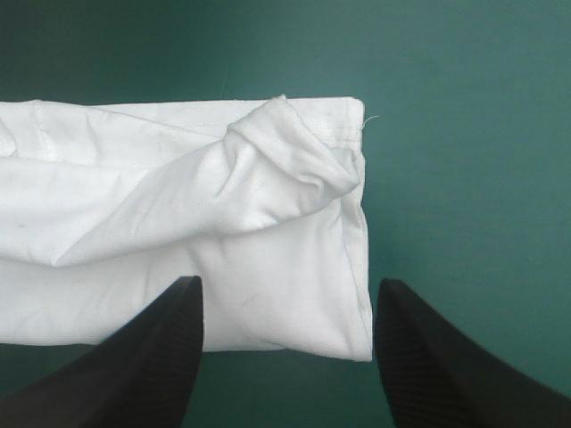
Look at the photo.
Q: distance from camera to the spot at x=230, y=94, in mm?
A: 258 millimetres
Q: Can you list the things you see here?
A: White cloth, dark green surface, two gripper fingers
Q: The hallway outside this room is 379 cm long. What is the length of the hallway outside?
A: The hallway outside is 379 cm long.
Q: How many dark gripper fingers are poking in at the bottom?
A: There are two gripper fingers at the bottom.
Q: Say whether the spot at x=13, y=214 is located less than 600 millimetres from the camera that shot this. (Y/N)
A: Y
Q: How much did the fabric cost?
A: Can't tell from a photo
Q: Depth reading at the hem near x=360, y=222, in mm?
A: 224 millimetres
